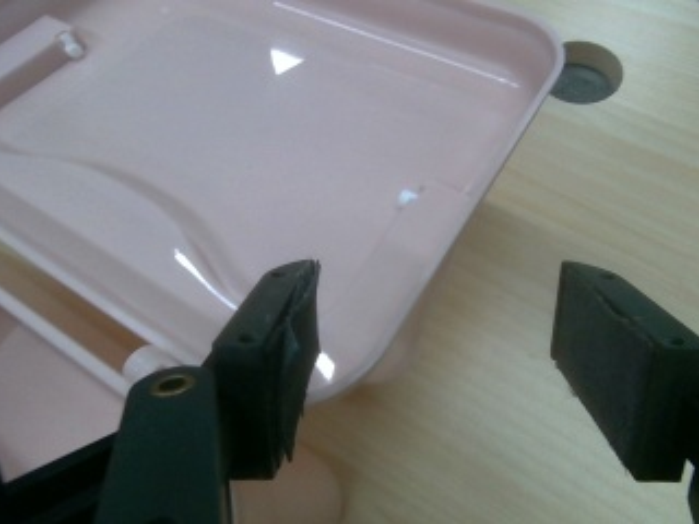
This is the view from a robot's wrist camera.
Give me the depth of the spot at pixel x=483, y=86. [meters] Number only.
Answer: 0.184
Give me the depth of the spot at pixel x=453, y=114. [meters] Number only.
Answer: 0.179
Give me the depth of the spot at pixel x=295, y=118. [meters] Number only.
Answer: 0.188
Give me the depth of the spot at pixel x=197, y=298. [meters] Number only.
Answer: 0.150
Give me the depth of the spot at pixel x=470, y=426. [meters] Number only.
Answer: 0.212
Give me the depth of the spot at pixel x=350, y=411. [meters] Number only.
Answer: 0.227
